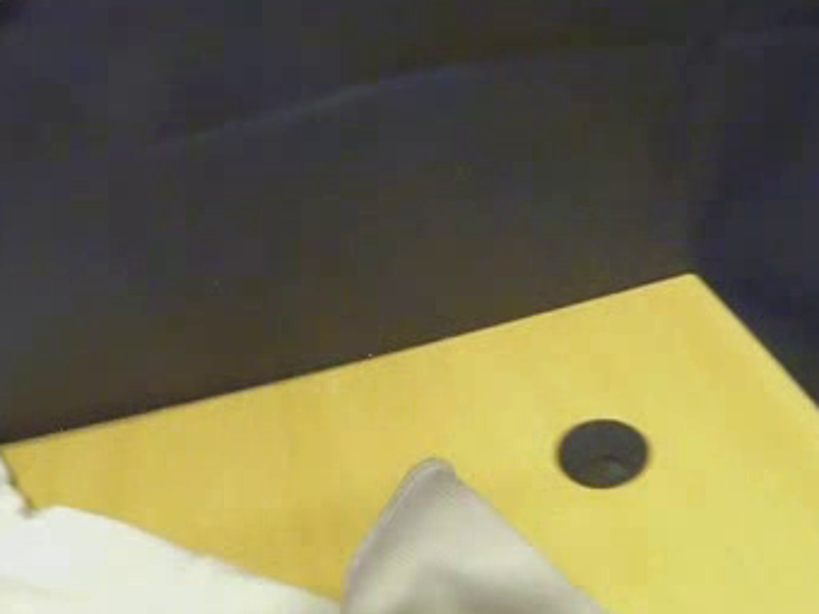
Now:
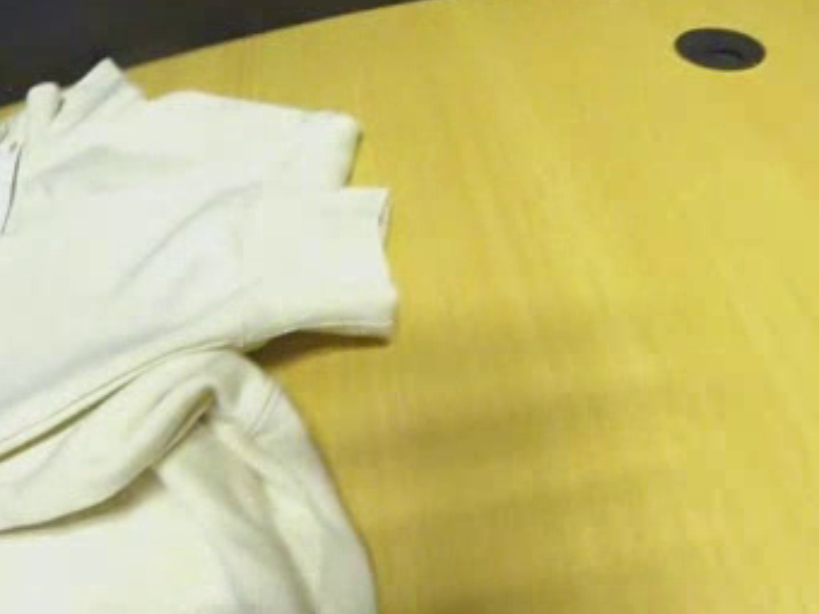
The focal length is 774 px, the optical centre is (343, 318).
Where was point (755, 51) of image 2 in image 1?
[639, 453]
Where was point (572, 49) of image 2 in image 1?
[447, 448]
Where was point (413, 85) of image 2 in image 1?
[285, 499]
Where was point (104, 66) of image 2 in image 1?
out of view
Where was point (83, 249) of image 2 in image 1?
out of view
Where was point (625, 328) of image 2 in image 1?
out of view
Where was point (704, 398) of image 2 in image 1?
out of view
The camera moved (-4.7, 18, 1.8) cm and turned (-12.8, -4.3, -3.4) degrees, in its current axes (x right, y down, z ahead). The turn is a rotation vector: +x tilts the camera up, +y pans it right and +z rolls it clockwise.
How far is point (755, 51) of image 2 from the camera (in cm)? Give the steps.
Match in image 1: (639, 453)
Lens distortion: too large to triangulate
Depth ≈ 40.3 cm
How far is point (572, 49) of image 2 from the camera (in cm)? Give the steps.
Match in image 1: (447, 448)
Lens distortion: too large to triangulate
Depth ≈ 44.1 cm
